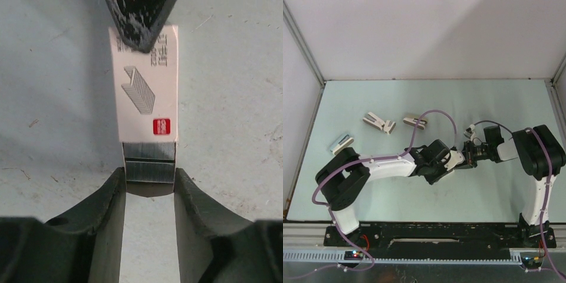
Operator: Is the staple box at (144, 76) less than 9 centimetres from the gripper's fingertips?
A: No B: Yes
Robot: B: Yes
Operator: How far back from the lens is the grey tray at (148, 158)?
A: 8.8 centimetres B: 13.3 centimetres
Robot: B: 13.3 centimetres
